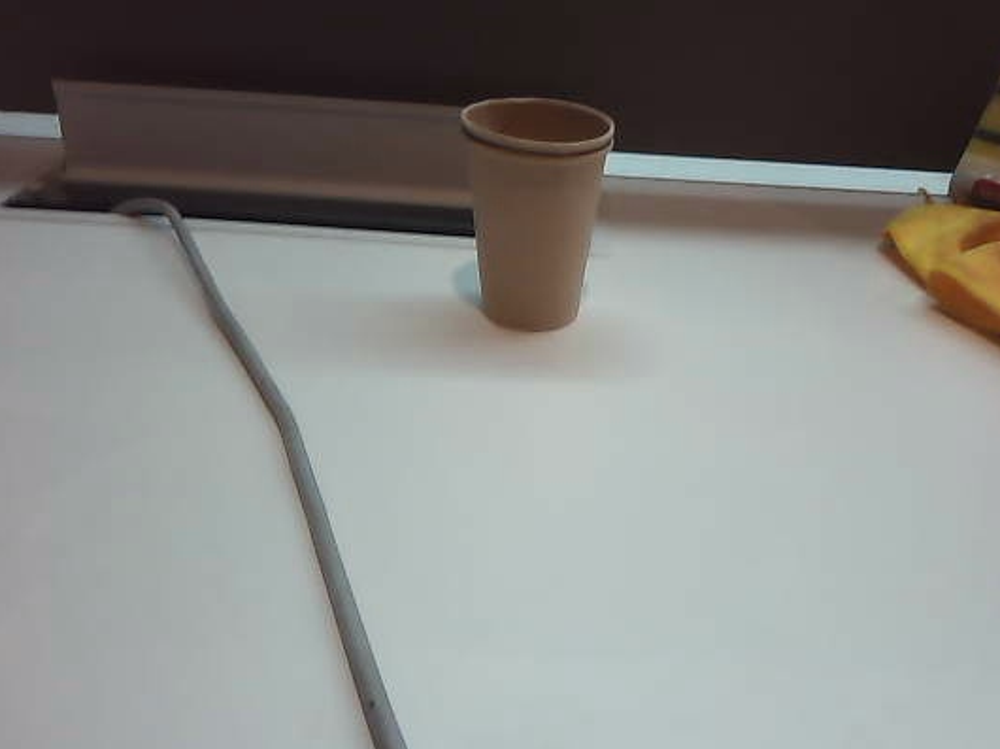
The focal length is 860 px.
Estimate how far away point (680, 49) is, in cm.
60.3
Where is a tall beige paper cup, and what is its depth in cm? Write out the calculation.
Pixel: (536, 212)
Endpoints: (538, 99), (538, 331)
Span in the image = 331 - 99 = 232 px
Real span: about 11.8 cm
Depth = focal length * real span / span in the image = 860 * 11.8 / 232 = 43.7 cm
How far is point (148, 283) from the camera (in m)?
0.471
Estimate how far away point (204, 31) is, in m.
0.597
